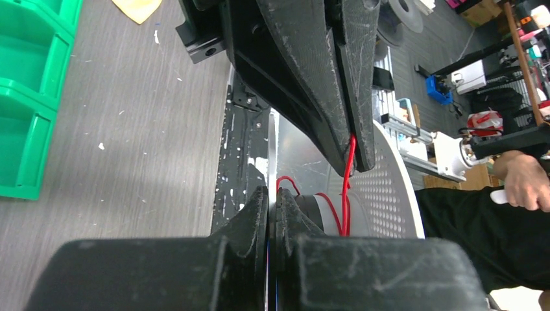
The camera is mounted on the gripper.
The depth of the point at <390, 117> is 33.7 in.
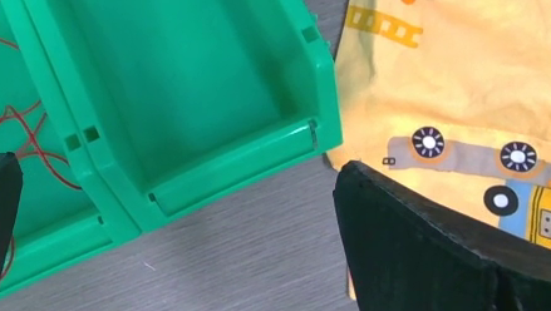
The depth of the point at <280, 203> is 13.1 in.
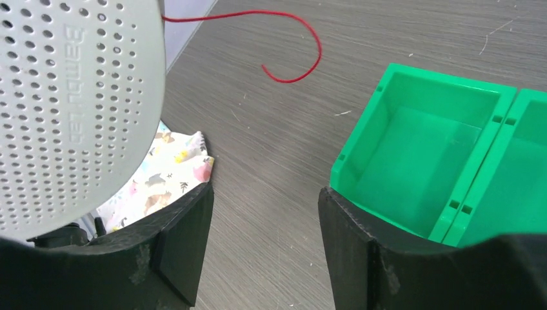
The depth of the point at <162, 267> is 3.2 in.
